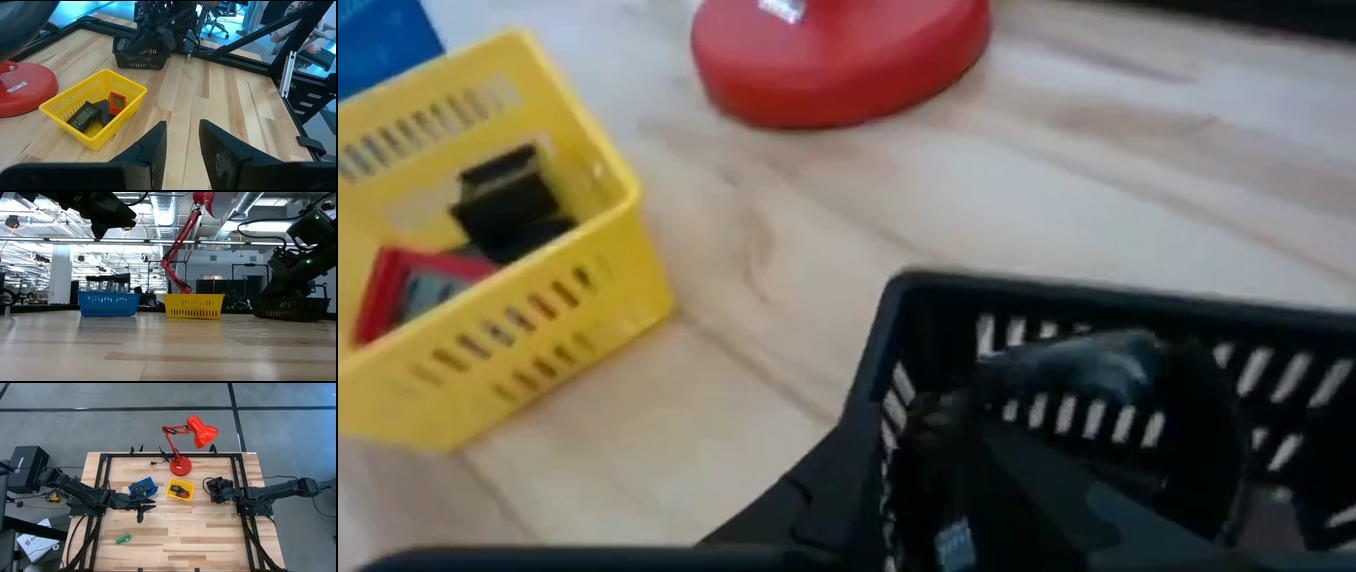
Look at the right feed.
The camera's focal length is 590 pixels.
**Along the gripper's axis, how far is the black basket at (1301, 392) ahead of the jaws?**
~0.01 meters

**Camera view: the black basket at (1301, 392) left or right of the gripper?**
right

